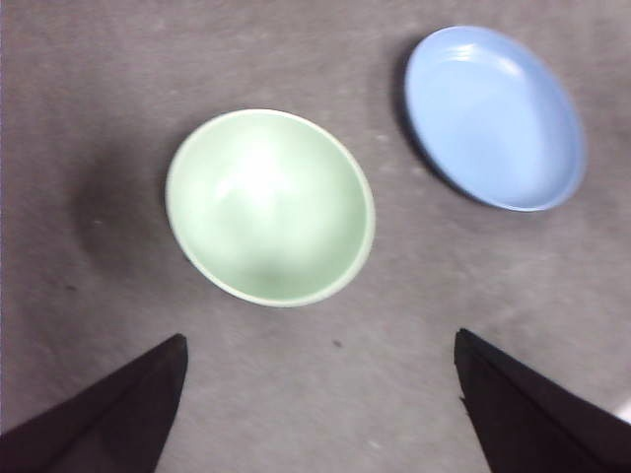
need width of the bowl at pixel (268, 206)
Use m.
0.142 metres
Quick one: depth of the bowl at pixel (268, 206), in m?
0.349 metres
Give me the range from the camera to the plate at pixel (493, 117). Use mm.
459 millimetres
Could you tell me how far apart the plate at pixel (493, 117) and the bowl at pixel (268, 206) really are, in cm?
26.2 centimetres
